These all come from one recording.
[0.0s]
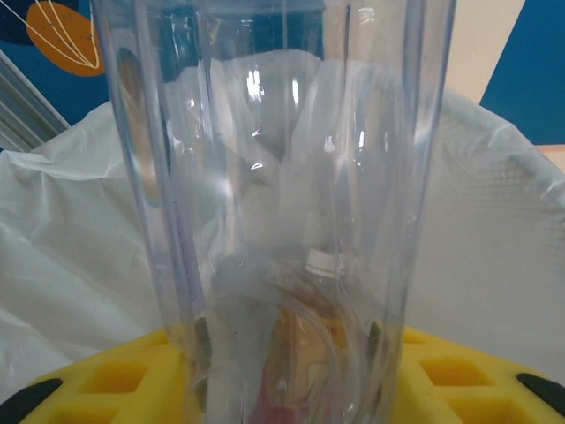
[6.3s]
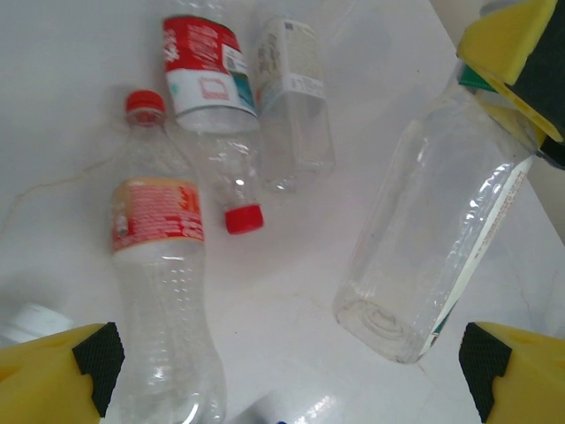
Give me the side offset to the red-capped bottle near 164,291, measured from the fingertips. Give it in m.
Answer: left: 0.076
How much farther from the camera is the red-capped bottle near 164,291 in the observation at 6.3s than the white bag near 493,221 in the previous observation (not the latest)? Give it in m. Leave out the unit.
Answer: 0.065
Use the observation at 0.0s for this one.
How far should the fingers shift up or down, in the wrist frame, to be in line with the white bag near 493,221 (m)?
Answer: up: 0.003
